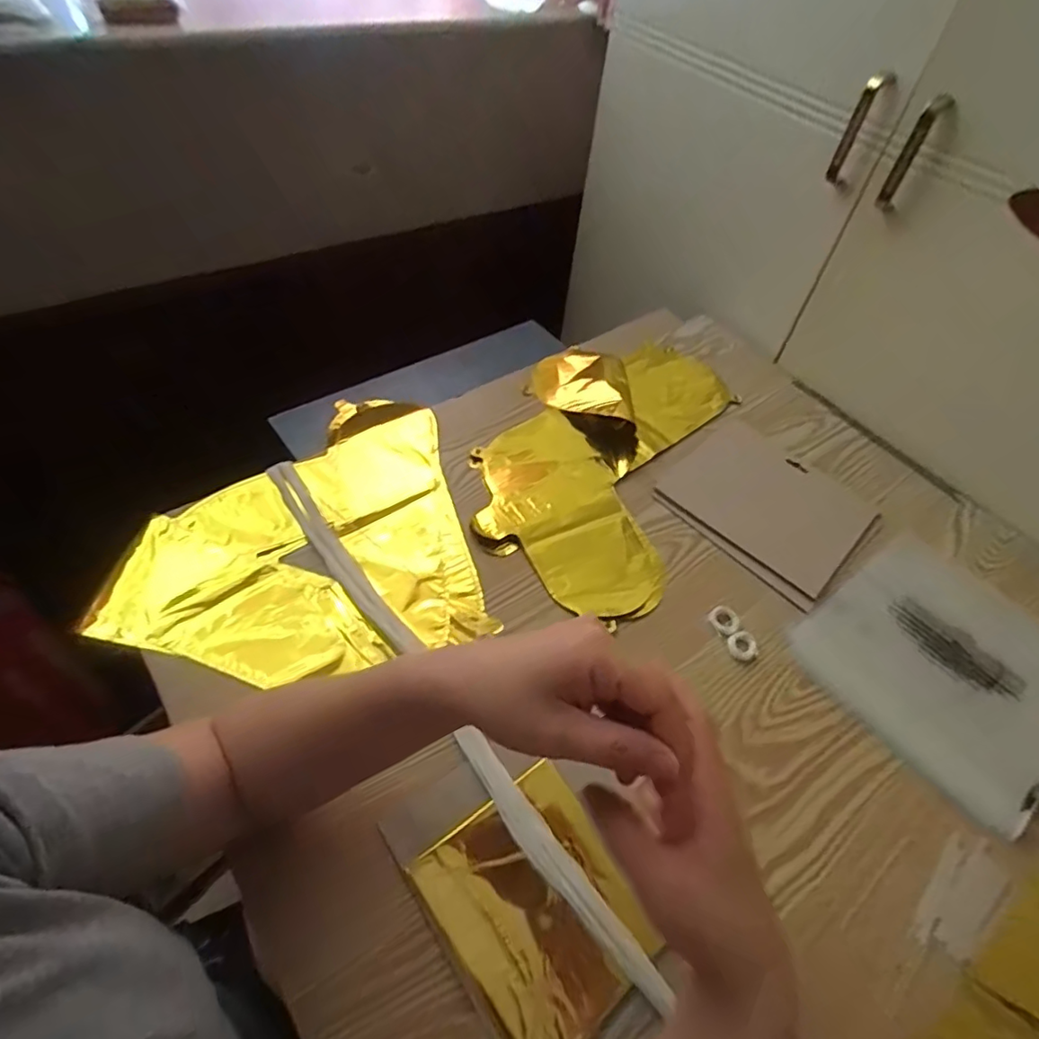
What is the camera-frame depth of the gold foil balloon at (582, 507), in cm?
65.4
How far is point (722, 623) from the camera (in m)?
0.534
